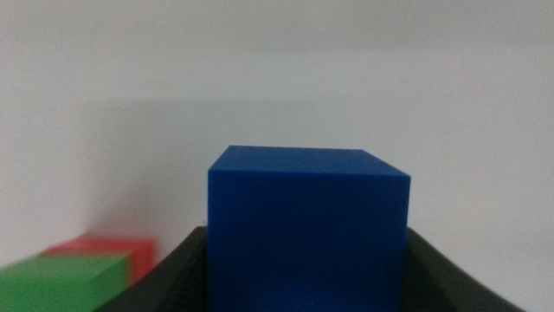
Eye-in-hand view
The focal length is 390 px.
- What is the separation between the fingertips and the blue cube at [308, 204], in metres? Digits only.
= 0.026
